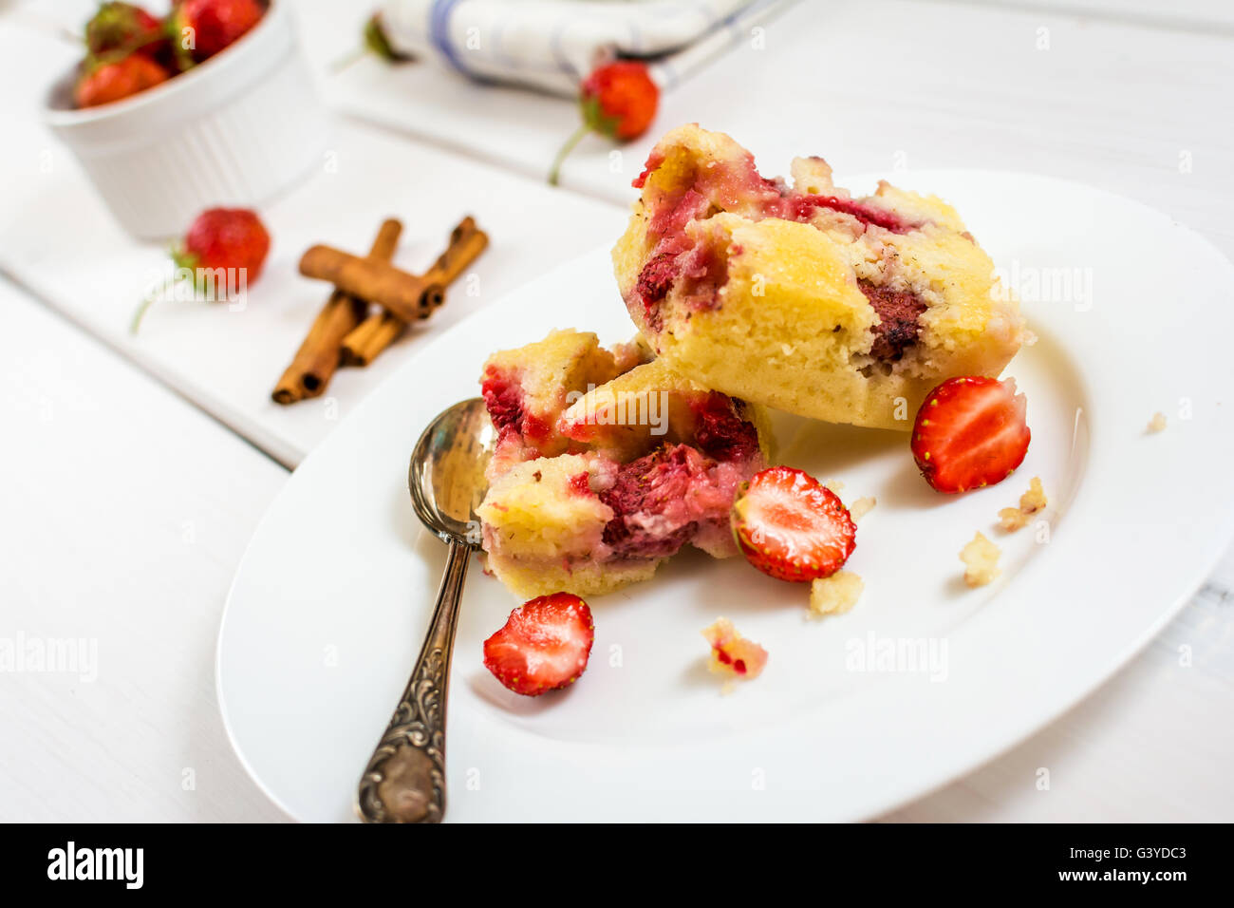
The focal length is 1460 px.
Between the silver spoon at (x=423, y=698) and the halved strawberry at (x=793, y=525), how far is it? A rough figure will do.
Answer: Straight-line distance, the halved strawberry at (x=793, y=525) to the silver spoon at (x=423, y=698): 95 mm.
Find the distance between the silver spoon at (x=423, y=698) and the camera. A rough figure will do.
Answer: From the lens, the silver spoon at (x=423, y=698) is about 330 mm away.
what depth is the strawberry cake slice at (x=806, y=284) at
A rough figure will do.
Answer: The image puts the strawberry cake slice at (x=806, y=284) at a depth of 351 mm.
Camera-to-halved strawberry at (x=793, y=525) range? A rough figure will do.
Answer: The distance from the camera to the halved strawberry at (x=793, y=525) is 345 mm.
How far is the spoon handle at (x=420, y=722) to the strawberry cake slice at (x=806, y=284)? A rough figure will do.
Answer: Measured in 3D, the distance from the spoon handle at (x=420, y=722) to the strawberry cake slice at (x=806, y=284) is 137 mm.
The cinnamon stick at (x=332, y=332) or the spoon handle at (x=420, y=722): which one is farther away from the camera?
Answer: Checking the cinnamon stick at (x=332, y=332) against the spoon handle at (x=420, y=722), the farther from the camera turns out to be the cinnamon stick.
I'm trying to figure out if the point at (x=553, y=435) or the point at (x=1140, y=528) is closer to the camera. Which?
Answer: Between the point at (x=553, y=435) and the point at (x=1140, y=528), the one more in the foreground is the point at (x=1140, y=528).
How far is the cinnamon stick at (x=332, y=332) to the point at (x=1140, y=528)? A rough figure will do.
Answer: The segment joining the cinnamon stick at (x=332, y=332) and the point at (x=1140, y=528) has a length of 287 mm.
